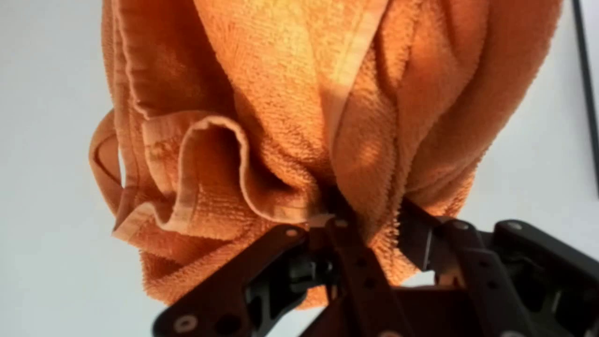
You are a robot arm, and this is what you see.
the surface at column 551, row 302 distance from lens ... 3.9 inches
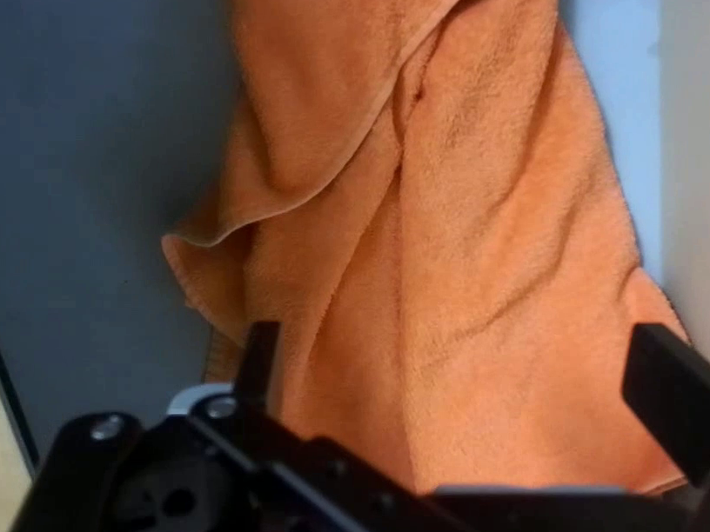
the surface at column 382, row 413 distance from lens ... 13.6 inches
